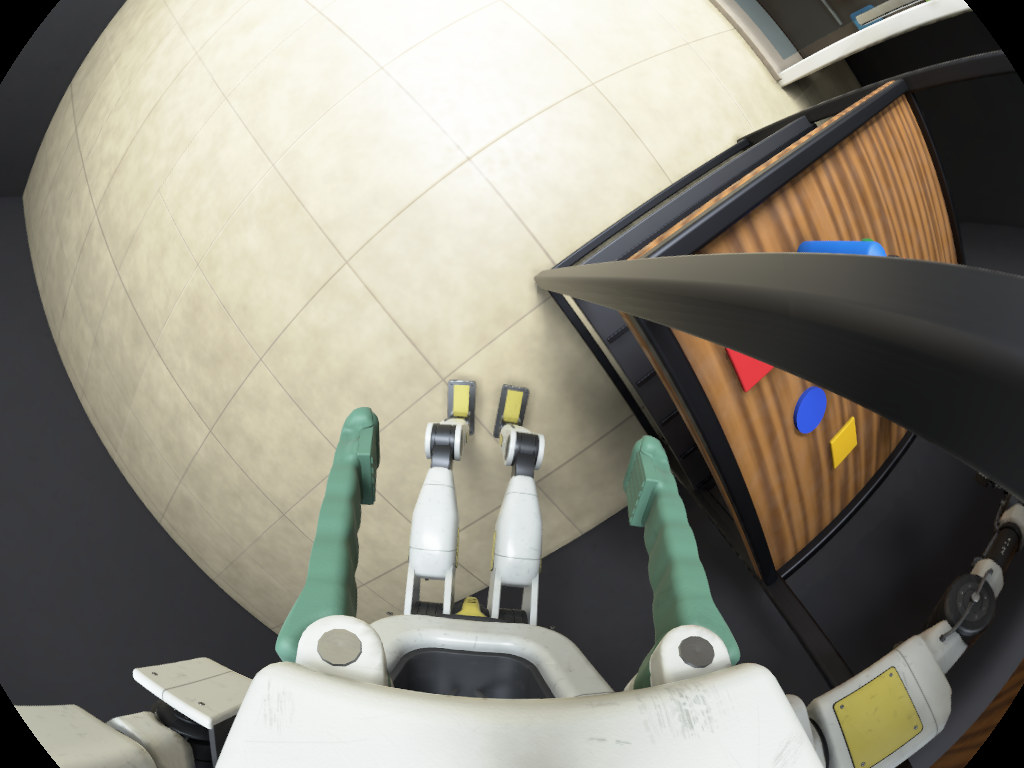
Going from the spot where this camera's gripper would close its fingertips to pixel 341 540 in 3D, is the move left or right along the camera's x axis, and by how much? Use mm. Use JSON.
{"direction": "left", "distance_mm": 45}

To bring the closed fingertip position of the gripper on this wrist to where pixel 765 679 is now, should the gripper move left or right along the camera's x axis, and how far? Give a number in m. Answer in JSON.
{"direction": "right", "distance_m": 0.051}

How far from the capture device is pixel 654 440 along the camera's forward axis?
164 millimetres

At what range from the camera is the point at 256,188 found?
108.4cm

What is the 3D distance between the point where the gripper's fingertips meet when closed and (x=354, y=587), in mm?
103

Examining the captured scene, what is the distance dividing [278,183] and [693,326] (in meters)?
1.591

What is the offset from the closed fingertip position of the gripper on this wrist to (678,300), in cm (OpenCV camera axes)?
(12.6, -9.6, 6.7)

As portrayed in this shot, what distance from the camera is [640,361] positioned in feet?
2.989

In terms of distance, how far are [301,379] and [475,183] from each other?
3.468ft

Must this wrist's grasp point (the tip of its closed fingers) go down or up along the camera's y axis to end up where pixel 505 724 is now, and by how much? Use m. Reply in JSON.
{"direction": "down", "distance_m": 0.017}

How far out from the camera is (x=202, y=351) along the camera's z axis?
1273 mm

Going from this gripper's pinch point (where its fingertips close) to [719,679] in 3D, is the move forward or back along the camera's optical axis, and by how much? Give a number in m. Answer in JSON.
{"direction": "back", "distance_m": 0.132}

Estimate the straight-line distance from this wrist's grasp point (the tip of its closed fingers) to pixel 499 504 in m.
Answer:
1.464

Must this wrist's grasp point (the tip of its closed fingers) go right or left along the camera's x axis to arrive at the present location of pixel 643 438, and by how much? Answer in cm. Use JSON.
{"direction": "right", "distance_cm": 6.7}

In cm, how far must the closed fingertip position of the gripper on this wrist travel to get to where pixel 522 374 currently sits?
120.1

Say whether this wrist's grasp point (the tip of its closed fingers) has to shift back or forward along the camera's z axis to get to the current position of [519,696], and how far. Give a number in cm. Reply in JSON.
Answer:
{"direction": "forward", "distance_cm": 24.6}

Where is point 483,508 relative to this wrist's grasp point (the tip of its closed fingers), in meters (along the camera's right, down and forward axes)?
(-0.126, 0.530, 1.376)

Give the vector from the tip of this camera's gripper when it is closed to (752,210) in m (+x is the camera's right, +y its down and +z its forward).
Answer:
(0.362, -0.293, 0.232)

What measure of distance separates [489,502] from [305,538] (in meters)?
1.069

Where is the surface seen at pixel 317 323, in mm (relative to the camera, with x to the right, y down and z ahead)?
(-780, -243, 1276)
